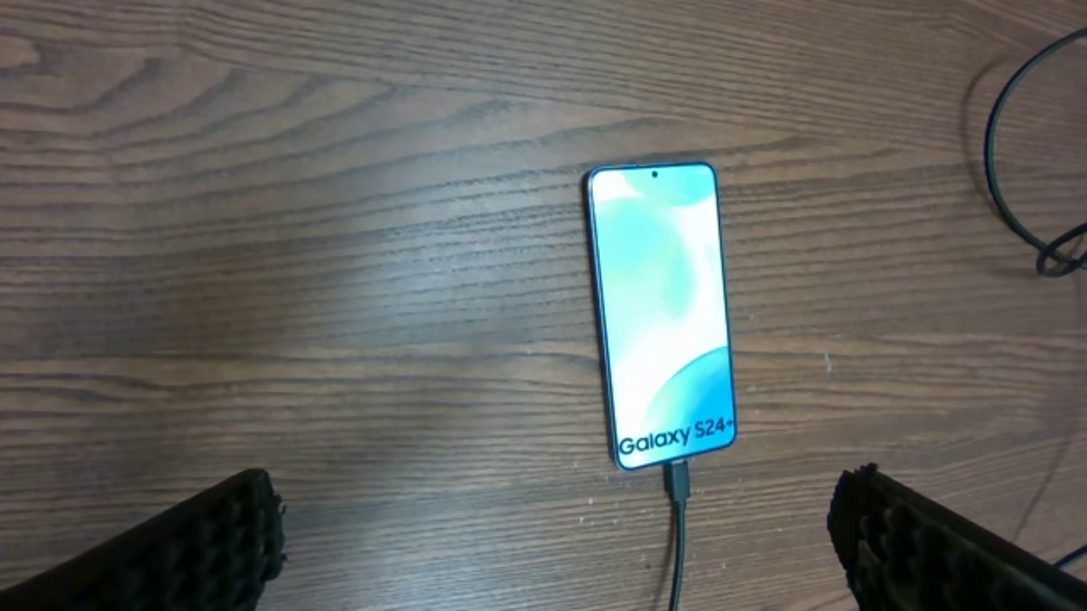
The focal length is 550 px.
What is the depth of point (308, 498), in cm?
24.7
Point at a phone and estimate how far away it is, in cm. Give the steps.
Location: (654, 214)
Endpoints: (648, 164), (677, 458)
Span in the image = sqrt((677 - 648)^2 + (458 - 164)^2) = 295 px
True span: about 15.5 cm
Distance from the camera = focal length * true span / span in the image = 550 * 15.5 / 295 = 28.9 cm
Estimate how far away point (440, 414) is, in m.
0.264
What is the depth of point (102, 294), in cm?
21.9
